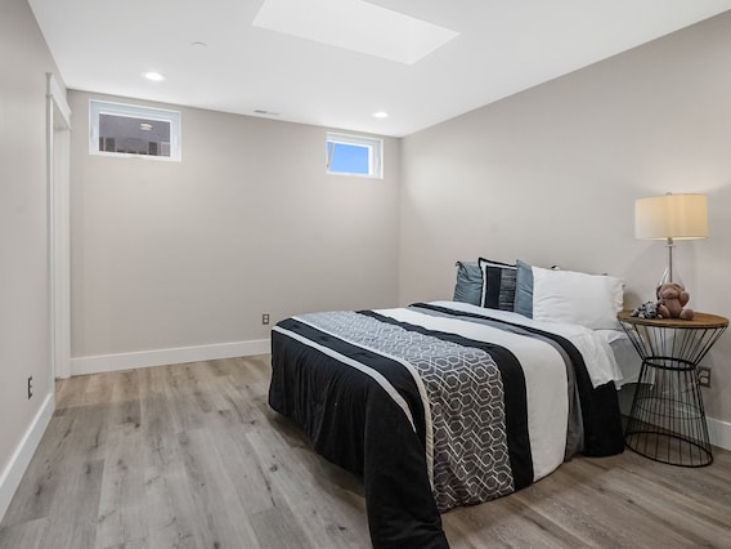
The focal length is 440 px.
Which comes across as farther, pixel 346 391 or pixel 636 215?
pixel 636 215

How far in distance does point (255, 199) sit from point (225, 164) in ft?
1.48

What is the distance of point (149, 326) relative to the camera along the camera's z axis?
168 inches

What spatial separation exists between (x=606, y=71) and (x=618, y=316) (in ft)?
5.84

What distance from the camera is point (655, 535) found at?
183 centimetres

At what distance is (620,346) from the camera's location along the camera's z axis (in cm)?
279

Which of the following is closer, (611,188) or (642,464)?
(642,464)

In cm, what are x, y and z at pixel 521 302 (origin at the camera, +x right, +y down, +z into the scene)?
(116, 21, 331)

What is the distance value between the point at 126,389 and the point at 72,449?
1057mm

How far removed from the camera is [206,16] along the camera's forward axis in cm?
260

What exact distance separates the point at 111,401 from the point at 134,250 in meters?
1.47

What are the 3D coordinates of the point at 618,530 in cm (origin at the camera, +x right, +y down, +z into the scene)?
(106, 107, 186)

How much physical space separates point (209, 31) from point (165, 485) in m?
2.63

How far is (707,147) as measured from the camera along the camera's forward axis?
8.77 ft

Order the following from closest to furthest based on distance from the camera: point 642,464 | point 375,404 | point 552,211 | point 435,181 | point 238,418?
1. point 375,404
2. point 642,464
3. point 238,418
4. point 552,211
5. point 435,181

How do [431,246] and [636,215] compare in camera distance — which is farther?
[431,246]

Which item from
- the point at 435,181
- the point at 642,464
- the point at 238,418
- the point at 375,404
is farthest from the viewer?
the point at 435,181

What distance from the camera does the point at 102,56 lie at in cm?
315

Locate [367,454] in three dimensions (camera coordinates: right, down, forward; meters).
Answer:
(0.01, 0.74, 1.83)

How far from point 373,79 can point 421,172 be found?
1713 mm

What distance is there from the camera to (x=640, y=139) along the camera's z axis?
301 centimetres

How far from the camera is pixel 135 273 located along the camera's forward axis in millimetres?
4185

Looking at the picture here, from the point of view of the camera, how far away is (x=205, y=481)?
7.35ft
